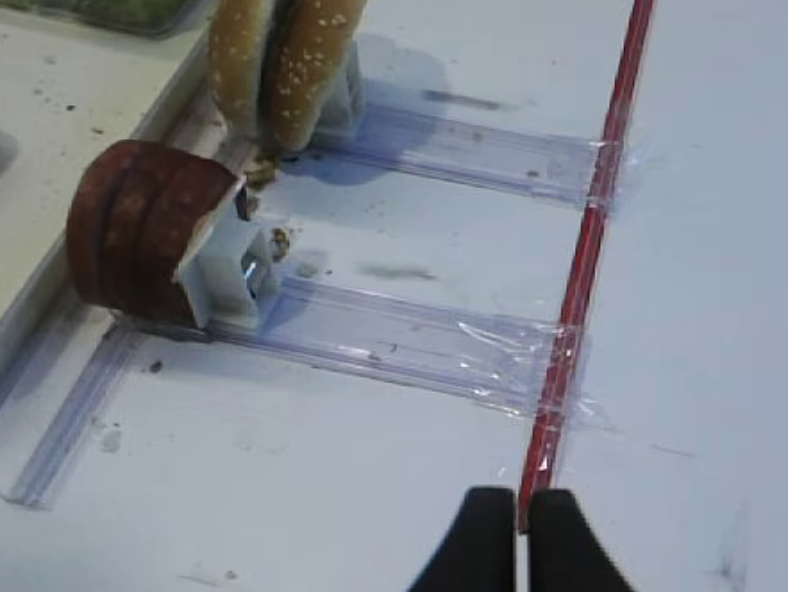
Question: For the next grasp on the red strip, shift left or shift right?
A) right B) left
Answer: A

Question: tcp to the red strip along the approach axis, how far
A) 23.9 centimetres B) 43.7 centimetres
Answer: A

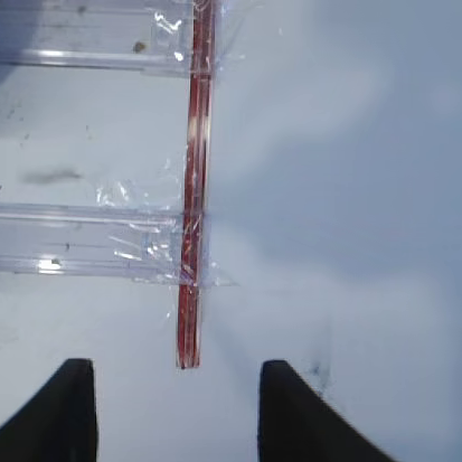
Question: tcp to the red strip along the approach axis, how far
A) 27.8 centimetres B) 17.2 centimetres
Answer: B

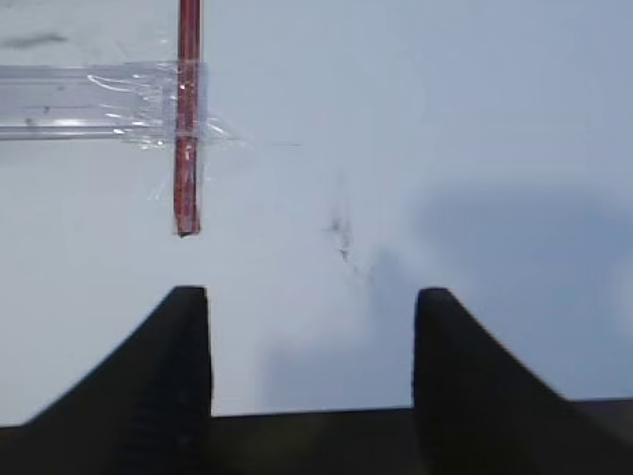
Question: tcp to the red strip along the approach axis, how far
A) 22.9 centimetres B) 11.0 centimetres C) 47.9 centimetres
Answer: A

